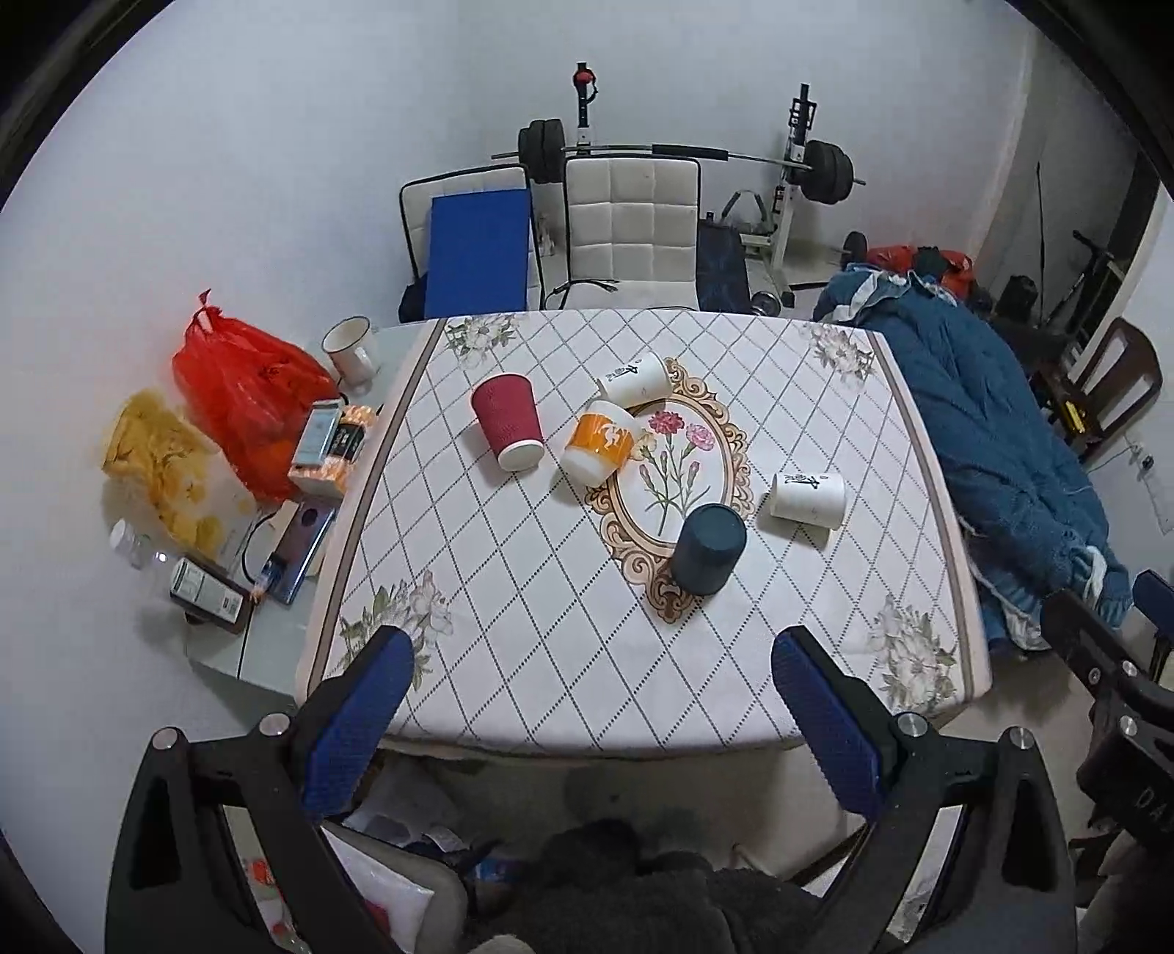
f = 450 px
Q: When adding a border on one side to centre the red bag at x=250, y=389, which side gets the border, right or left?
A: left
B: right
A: A: left
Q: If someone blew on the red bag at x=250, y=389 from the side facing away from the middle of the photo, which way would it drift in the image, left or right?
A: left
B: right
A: B: right
